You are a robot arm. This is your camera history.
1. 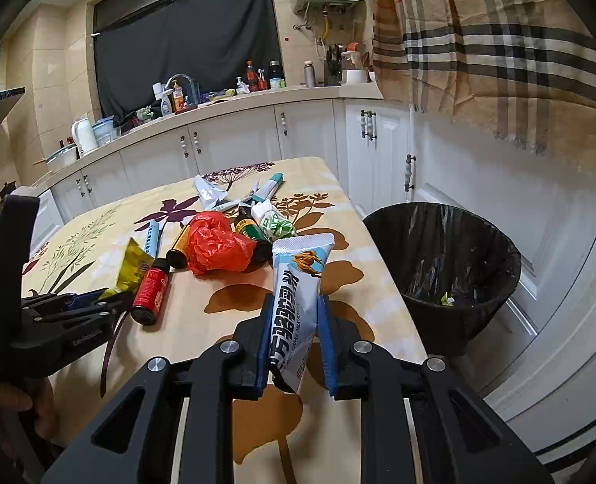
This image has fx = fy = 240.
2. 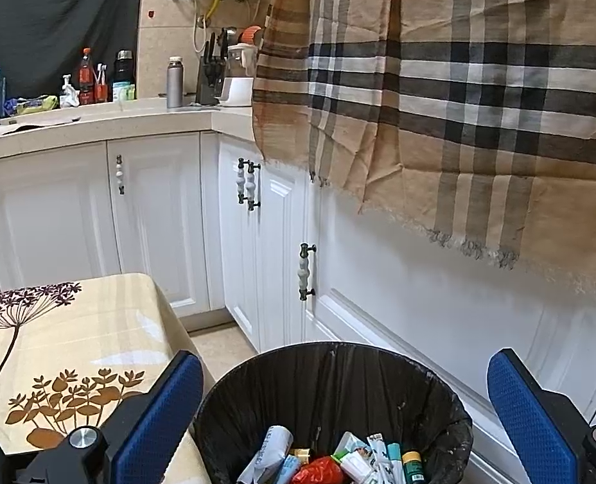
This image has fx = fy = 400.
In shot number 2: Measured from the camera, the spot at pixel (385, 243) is 56.2 centimetres away.
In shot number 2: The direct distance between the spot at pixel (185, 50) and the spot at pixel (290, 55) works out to 115.6 centimetres.
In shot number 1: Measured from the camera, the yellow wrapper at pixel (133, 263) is 20.1 centimetres away.
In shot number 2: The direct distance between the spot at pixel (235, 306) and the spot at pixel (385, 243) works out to 85.6 centimetres.
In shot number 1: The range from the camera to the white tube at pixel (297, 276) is 12.7 centimetres.
